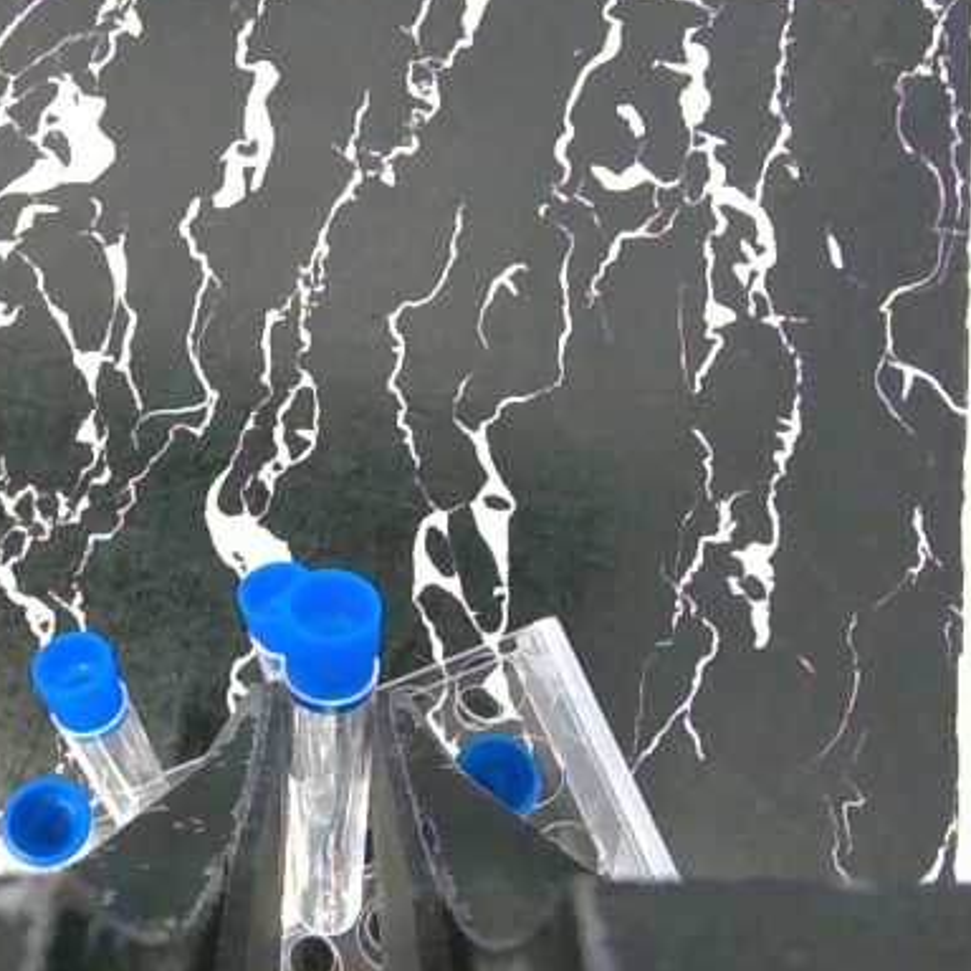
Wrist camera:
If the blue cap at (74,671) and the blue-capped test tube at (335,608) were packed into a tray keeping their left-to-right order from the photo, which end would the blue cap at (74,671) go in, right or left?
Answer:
left
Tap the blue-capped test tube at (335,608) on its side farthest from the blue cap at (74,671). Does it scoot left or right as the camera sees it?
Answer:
left
